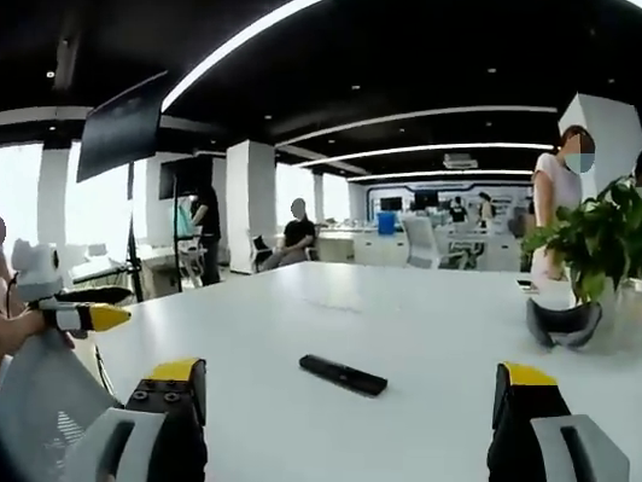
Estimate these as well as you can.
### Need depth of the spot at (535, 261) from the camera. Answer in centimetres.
83.5cm

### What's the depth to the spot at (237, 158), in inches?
165.1in

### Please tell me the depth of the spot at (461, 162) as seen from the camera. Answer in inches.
178.5in

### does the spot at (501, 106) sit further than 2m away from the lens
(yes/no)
yes

